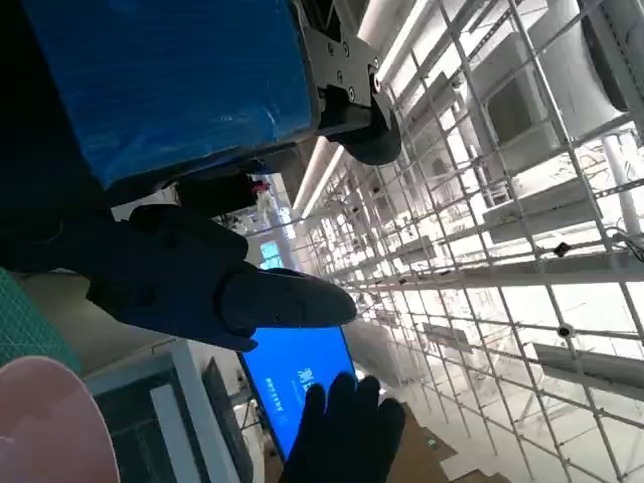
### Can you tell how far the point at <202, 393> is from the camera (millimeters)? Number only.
1008

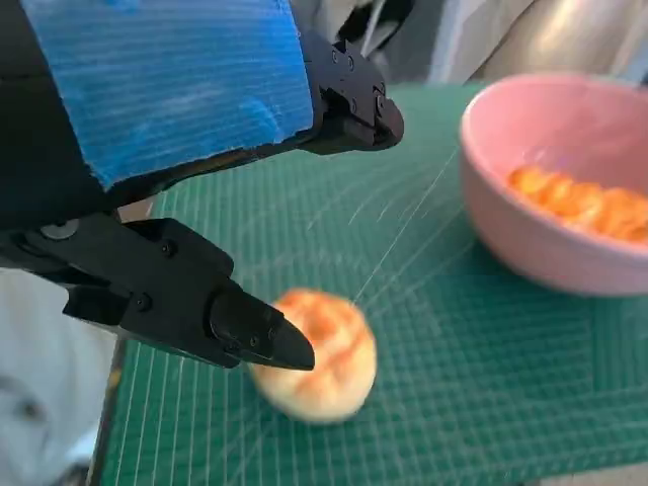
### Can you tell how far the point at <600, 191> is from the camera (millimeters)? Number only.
277

